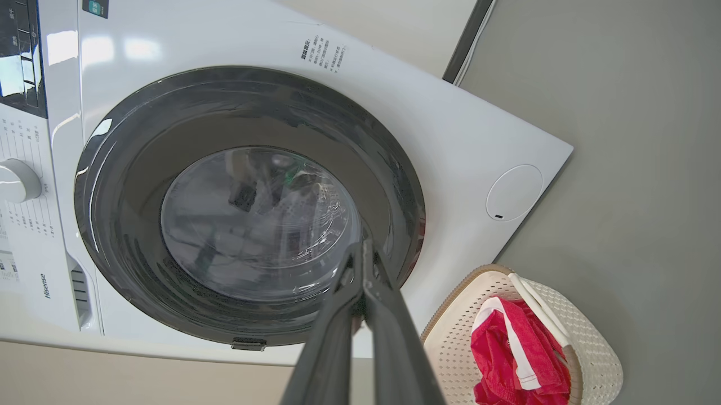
<question>From where the camera is, is the surface at (644, 256) the more distant one compared to the surface at (204, 50)? Answer yes or no.</question>
<answer>Yes.</answer>
<question>Compute the depth of the surface at (285, 102) in camera coordinates.</question>
<answer>Measured from the camera, the surface at (285, 102) is 30.6 cm away.</answer>
<question>Tell me the distance between the camera and the surface at (125, 115).</question>
<answer>The surface at (125, 115) appears at a camera distance of 29.2 cm.</answer>
<question>What's the z-distance of the surface at (280, 245) from the camera?</question>
<answer>The z-distance from the camera to the surface at (280, 245) is 51.0 cm.</answer>
<question>Is the surface at (236, 70) in front of the surface at (613, 364), as seen from the camera? Answer yes or no.</question>
<answer>Yes.</answer>
<question>For the log: distance between the surface at (644, 256) and the surface at (236, 70)?</question>
<answer>The surface at (644, 256) and the surface at (236, 70) sit about 57.4 cm from each other.</answer>
